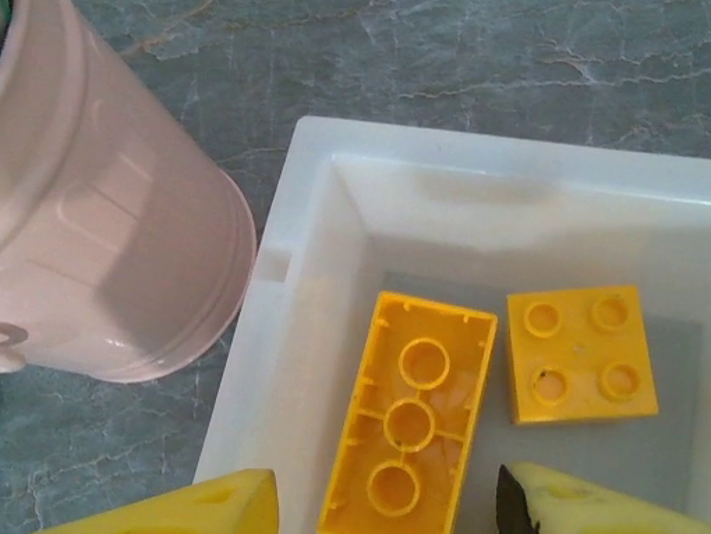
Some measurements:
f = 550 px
Input: Compute the depth of the cup seen at column 91, row 222 in camera coordinates. Answer in inches. Roughly is fine. Digits only.
Output: 5
Input: Is the containers seen at column 494, row 180 less than 6 in away from where the picture was taken? Reply YES or NO.
Output: YES
Input: In this picture, how far from the camera is the point at column 180, row 43? Answer in inches. Roughly is fine. Digits only.
Output: 10
